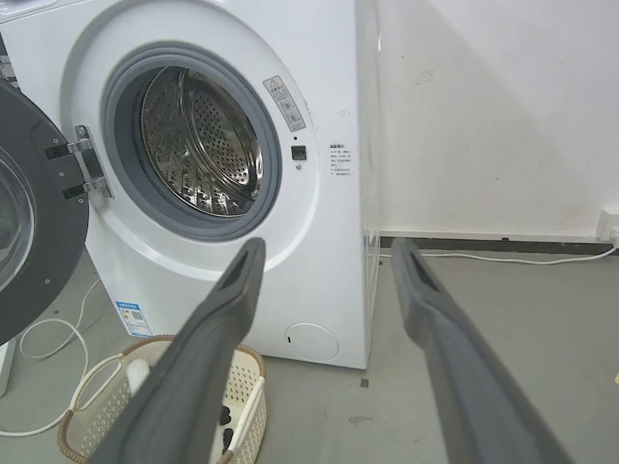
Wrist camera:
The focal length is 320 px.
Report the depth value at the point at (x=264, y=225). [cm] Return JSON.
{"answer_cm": 57.2}
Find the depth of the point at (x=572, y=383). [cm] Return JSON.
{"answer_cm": 59.9}
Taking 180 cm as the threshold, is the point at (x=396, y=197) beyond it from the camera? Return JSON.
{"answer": false}
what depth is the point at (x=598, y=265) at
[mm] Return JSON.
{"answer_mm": 902}
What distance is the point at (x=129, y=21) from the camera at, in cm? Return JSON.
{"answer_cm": 46.6}
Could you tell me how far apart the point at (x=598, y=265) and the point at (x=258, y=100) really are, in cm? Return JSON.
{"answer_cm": 107.7}
